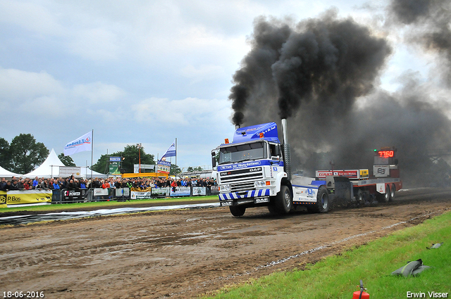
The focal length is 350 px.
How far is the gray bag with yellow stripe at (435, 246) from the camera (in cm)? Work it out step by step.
Edge pixels: (426, 247), (442, 244)
Real size ≈ 31.2 cm
Apparent size = sqrt((442 - 426)^2 + (247 - 244)^2) = 16 px
Distance = focal length * real size / apparent size = 350 * 31.2 / 16 = 682.5 cm
